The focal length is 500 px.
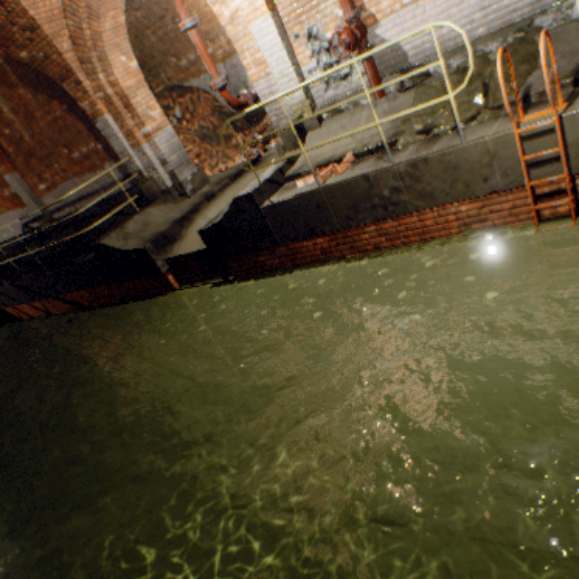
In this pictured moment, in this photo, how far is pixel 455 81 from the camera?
757cm

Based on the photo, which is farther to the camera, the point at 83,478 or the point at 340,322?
the point at 83,478

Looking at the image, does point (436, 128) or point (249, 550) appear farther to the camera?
point (249, 550)

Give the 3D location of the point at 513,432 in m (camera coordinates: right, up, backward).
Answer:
(3.78, -2.41, -7.76)

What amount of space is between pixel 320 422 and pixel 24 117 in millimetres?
10663

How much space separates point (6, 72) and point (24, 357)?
8567 mm

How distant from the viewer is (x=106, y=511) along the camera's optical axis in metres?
12.8

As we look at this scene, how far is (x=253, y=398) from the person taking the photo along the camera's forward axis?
12.0 metres

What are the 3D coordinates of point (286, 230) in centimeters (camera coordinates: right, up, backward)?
(-1, 90, -849)

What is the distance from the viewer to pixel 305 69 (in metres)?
9.33

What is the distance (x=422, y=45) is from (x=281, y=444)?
7928mm

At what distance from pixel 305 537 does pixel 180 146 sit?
9.29 m

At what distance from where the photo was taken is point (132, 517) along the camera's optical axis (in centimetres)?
1189

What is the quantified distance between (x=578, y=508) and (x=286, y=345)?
615 centimetres

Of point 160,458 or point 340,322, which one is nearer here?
point 340,322

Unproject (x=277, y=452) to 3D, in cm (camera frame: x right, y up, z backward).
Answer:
(-26, -369, -1077)

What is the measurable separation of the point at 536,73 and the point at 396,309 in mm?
3787

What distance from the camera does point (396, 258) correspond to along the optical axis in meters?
7.74

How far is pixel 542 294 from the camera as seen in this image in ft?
22.2

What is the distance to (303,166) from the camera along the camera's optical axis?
8902 mm

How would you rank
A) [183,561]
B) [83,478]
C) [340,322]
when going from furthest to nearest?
[83,478], [183,561], [340,322]

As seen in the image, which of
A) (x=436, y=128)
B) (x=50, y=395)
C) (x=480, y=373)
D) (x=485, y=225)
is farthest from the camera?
(x=50, y=395)

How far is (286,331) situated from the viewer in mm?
10159
